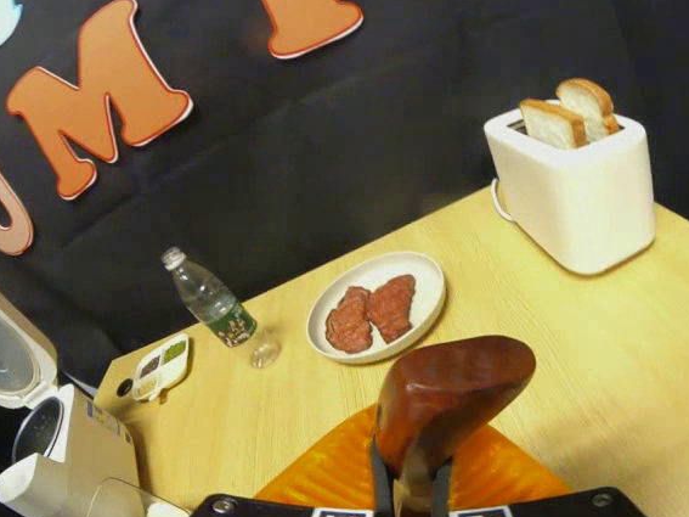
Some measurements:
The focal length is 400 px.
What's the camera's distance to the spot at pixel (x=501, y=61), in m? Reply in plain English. The camera sees the spot at pixel (x=501, y=61) at a depth of 0.525 m.
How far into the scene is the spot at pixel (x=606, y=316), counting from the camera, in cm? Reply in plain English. Along the camera's viewing axis, the spot at pixel (x=606, y=316) is 30.3 cm out.
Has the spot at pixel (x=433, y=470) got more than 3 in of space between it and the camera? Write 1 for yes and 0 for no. 1
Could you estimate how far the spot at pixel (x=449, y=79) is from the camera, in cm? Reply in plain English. From where the picture was taken, the spot at pixel (x=449, y=79) is about 55.0 cm away.
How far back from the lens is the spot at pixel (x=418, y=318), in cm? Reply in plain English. The spot at pixel (x=418, y=318) appears at a camera distance of 45.1 cm.
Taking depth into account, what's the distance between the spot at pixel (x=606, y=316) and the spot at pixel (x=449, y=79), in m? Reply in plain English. The segment joining the spot at pixel (x=606, y=316) and the spot at pixel (x=449, y=79) has a length of 0.475 m.
